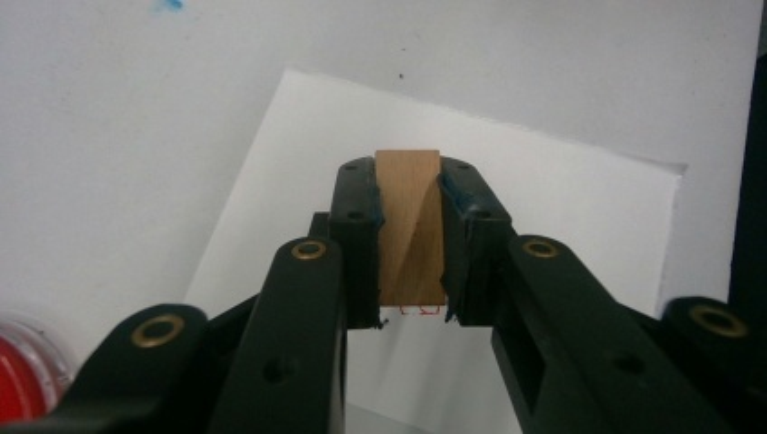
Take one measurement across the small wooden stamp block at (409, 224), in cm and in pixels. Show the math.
True span ~ 3.9 cm
Edge pixels: (408, 150), (412, 303)
Span in pixels = sqrt((412 - 408)**2 + (303 - 150)**2) = 153 px
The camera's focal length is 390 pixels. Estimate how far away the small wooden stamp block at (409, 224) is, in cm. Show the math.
Distance = focal length * true span / span in pixels = 390 * 3.9 / 153 = 9.9 cm
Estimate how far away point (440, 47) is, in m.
0.150
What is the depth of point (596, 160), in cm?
13.8
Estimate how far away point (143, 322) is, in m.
0.062
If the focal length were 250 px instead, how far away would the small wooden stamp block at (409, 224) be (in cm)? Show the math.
Distance = focal length * true span / span in pixels = 250 * 3.9 / 153 = 6.4 cm
